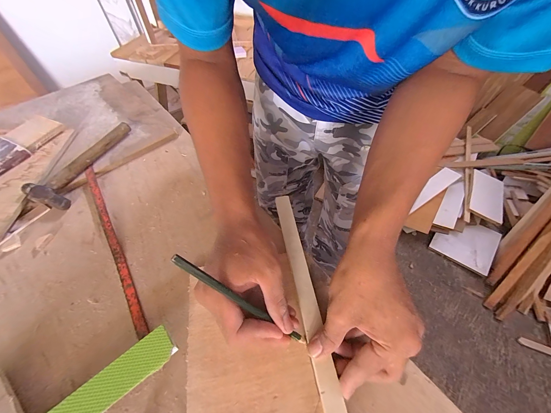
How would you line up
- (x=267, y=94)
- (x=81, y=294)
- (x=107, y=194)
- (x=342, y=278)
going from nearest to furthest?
(x=342, y=278) → (x=81, y=294) → (x=107, y=194) → (x=267, y=94)

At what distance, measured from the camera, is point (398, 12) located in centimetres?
22.1

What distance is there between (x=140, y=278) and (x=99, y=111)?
1.285ft

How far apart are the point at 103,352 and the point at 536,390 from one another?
4.512ft

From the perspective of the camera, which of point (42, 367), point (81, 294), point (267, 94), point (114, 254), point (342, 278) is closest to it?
point (342, 278)

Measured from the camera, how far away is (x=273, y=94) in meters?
0.481

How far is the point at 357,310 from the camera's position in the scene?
19.9 centimetres

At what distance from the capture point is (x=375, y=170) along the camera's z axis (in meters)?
0.252

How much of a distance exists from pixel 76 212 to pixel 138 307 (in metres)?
0.192

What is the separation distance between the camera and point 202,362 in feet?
0.792

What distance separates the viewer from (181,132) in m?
0.469

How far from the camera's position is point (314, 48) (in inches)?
11.28

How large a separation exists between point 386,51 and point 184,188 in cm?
32.9

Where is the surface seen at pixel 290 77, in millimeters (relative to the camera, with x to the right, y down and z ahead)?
(27, -227, 415)

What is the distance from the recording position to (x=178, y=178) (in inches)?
15.67

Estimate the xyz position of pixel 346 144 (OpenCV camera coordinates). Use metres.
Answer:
(0.145, -0.125, 0.479)

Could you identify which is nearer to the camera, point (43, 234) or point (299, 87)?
point (43, 234)

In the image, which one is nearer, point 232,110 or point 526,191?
point 232,110

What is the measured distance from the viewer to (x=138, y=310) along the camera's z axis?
0.898 ft

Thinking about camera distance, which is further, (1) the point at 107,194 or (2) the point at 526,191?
(2) the point at 526,191

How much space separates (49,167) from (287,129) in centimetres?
43.7

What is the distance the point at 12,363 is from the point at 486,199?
1.726 m

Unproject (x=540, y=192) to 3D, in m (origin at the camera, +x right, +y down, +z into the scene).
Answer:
(1.373, -0.071, 1.222)
